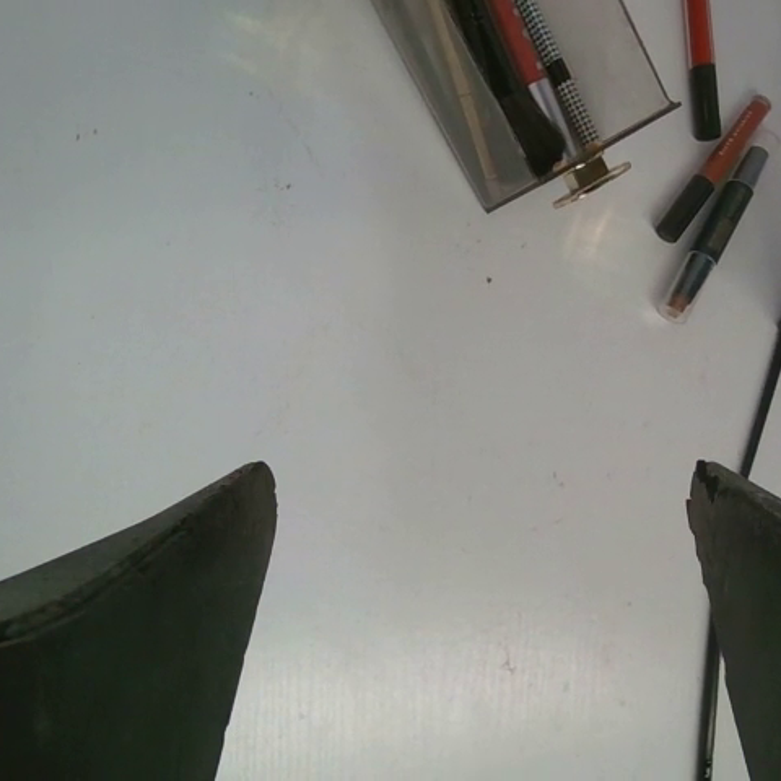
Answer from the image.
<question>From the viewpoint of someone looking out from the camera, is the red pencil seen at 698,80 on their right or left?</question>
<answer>right</answer>
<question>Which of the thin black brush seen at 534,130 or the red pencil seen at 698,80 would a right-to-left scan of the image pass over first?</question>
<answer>the red pencil</answer>
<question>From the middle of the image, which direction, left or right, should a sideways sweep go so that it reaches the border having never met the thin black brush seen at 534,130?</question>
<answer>left</answer>
